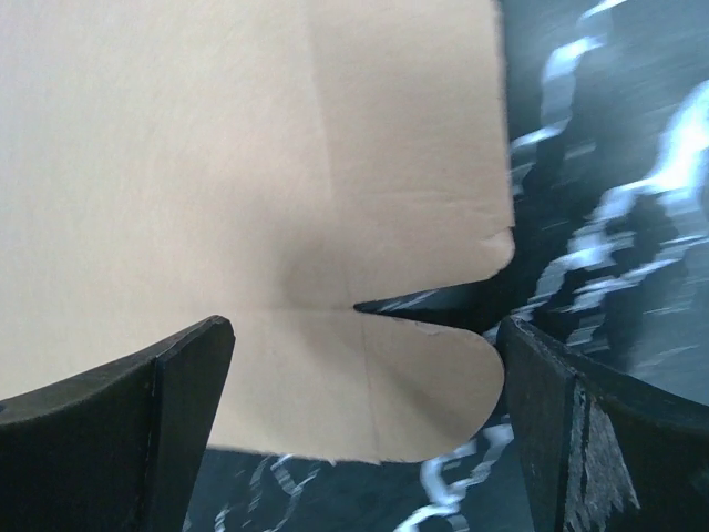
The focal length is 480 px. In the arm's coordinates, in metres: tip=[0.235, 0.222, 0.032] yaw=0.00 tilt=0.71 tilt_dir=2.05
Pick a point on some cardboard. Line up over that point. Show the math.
Cardboard: pixel (194, 160)
Spot straight below the gripper: (382, 309)
Error right in the picture ≈ -0.072 m
Error up in the picture ≈ 0.050 m
Picture right, in the arm's axes = (cos(yaw), sin(yaw)) = (cos(0.00), sin(0.00)) = (1.000, 0.000)
Picture up, in the arm's axes = (-sin(yaw), cos(yaw)) = (0.000, 1.000)
Move = error right × picture right + error up × picture up = -0.072 × (1.000, 0.000) + 0.050 × (0.000, 1.000) = (-0.072, 0.050) m
Goal = tip + move = (0.235, 0.222) + (-0.072, 0.050) = (0.163, 0.272) m
Length of the move = √((-0.072)² + 0.050²) = 0.088 m
Lined up already (within 0.02 m)? 0.088 ≥ 0.02, so no
